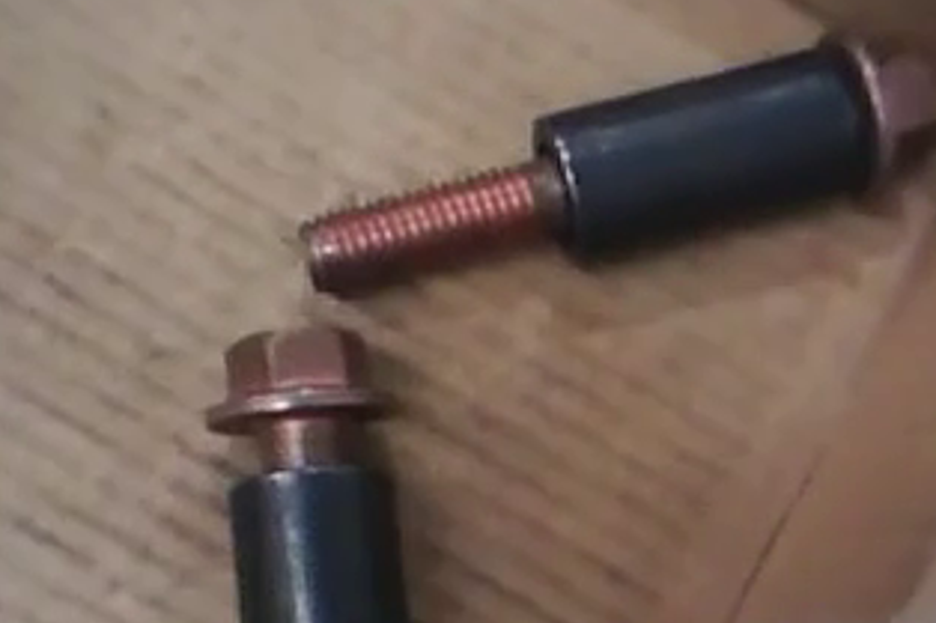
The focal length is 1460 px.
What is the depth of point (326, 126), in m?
0.17
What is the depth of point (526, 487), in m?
0.17
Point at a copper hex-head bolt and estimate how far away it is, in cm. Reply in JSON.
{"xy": [797, 129], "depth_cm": 16.4}
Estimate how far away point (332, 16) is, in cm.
17.8
